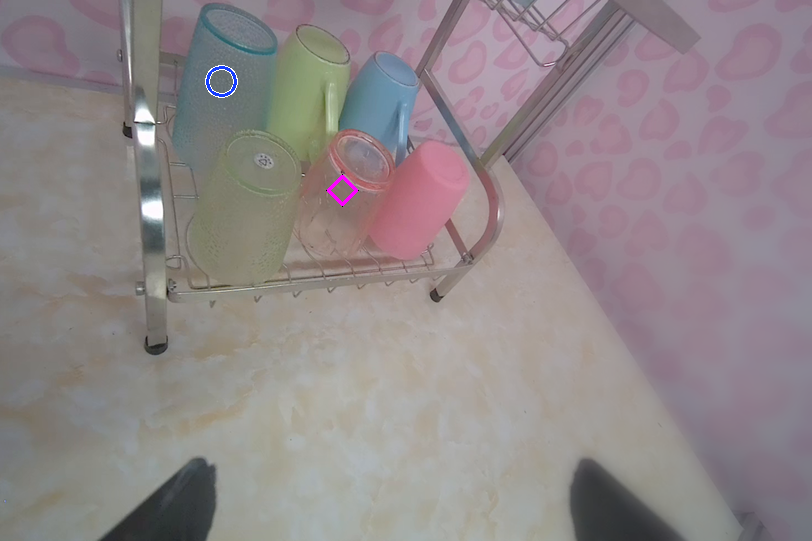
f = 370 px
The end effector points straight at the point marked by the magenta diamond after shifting 35 mm left and 3 mm up.
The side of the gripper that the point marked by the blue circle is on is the left.
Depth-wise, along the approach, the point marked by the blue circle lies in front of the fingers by 256 mm.
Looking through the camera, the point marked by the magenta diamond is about 309 mm away.
